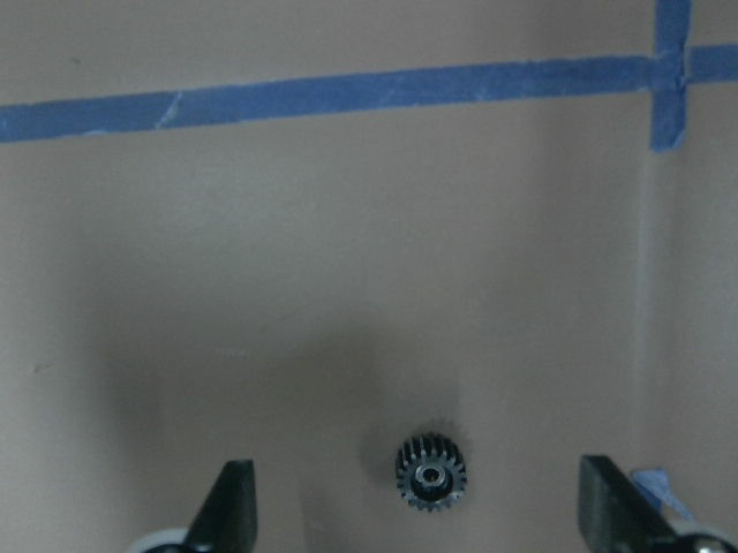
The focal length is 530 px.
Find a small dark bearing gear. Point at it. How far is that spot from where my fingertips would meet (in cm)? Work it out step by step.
Where the fingertips would meet: at (413, 470), depth ≈ 16.0 cm
Small dark bearing gear: at (429, 467), depth ≈ 16.7 cm
Ahead = object depth − fingertip depth = 16.7 − 16.0 = 0.7 cm
Right of the fingertips ≈ 0.5 cm
Down from the fingertips ≈ 0.2 cm
Total distance = √(ahead² + right² + down²) = √(0.7² + 0.5² + 0.2²) = 0.9 cm
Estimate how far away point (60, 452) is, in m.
0.175
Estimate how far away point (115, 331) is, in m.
0.166
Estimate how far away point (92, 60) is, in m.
0.149
